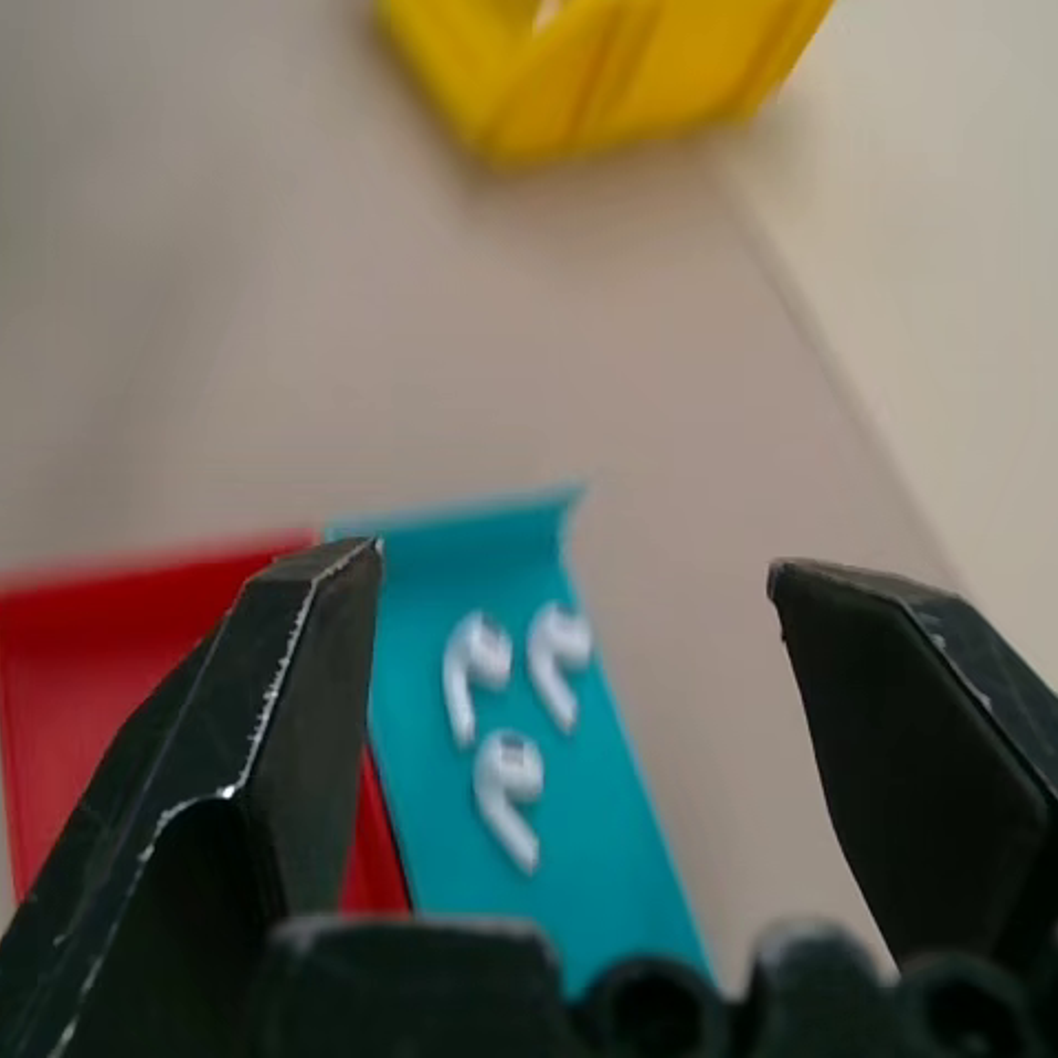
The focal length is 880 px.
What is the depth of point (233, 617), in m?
0.073
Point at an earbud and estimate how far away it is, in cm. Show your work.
Location: (480, 650)
Edge pixels: (442, 680), (509, 680)
Apparent size = 509 − 442 = 67 px
Real size ≈ 1.8 cm
Distance = focal length × real size / apparent size = 880 × 1.8 / 67 = 23.6 cm
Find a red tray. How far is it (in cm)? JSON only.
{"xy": [82, 639], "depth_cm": 21.0}
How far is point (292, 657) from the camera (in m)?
0.068
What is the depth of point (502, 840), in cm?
21.0
